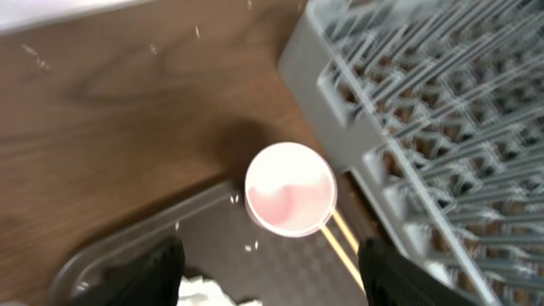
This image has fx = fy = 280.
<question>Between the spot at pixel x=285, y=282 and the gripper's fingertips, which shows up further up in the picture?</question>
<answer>The gripper's fingertips</answer>
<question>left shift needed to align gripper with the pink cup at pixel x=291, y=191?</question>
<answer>No</answer>
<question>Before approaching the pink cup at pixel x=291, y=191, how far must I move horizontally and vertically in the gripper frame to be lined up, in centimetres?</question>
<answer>Right 1.9 cm / down 8.9 cm</answer>
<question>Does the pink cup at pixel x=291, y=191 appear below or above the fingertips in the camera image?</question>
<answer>Above</answer>
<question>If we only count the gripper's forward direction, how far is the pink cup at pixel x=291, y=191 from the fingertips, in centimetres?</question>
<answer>~16.8 cm</answer>
